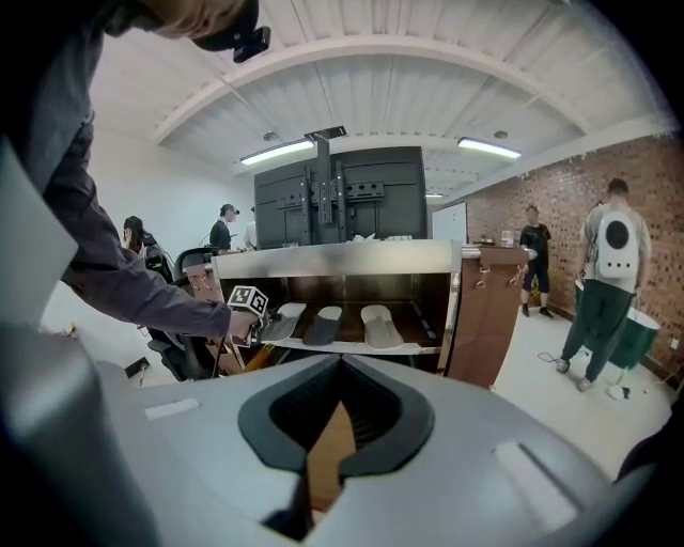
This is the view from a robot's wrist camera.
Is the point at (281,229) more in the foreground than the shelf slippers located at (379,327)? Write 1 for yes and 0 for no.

0

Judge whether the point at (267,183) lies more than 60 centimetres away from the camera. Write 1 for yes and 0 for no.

1

